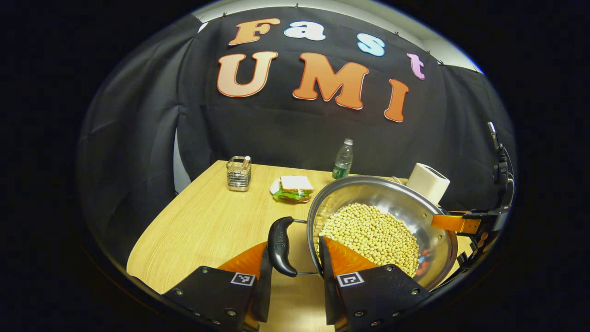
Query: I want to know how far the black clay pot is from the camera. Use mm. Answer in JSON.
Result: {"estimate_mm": null}
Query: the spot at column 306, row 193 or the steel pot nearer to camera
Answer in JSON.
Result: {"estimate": "steel pot"}
